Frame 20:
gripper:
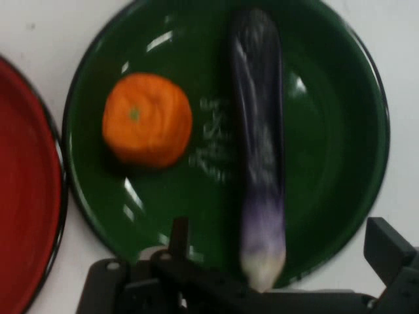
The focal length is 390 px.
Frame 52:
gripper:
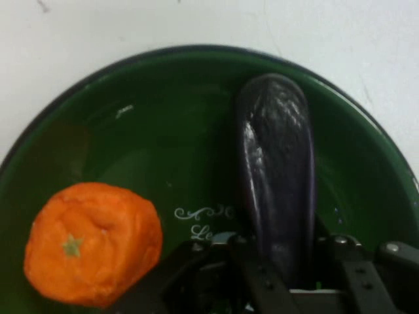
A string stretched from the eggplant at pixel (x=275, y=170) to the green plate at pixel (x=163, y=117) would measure 9.4 centimeters.
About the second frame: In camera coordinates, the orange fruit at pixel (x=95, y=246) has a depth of 17.7 centimeters.
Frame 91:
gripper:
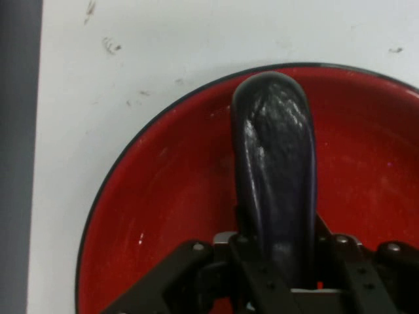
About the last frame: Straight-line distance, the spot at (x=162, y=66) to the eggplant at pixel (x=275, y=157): 14.8 centimeters.
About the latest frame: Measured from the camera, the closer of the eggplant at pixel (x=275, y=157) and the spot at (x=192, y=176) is the eggplant at pixel (x=275, y=157).
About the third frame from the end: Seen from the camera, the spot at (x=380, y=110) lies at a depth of 28.8 centimeters.
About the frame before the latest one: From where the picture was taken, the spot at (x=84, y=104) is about 21.0 centimeters away.
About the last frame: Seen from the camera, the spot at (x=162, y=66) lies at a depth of 28.0 centimeters.
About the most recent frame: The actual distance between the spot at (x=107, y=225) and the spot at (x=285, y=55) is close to 15.6 centimeters.
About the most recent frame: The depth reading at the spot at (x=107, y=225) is 23.6 centimeters.
